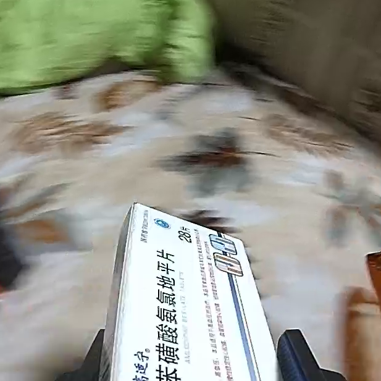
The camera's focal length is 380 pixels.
Which has the lower depth value, the bed at (x=140, y=138) or the white box at (x=189, y=341)? Tell me briefly.
Answer: The white box is nearer.
Which has the lower depth value, the point at (x=357, y=4) or the point at (x=296, y=195)? Tell me briefly.
Answer: The point at (x=296, y=195) is nearer.
Which has the lower depth value, the point at (x=277, y=102) or the point at (x=326, y=189)? Tell me briefly.
Answer: The point at (x=326, y=189) is nearer.
Which has the lower depth value, the point at (x=293, y=193) or the point at (x=278, y=27)? Tell me briefly.
Answer: The point at (x=293, y=193) is nearer.
Depth of the point at (x=72, y=351) from the viewer? Tell me briefly.
Answer: It's 21.8 cm away.
What is the true 3D distance from the bed at (x=140, y=138) to the white box at (x=189, y=341)? Tell me briefly.
Answer: Estimated: 41.0 cm.
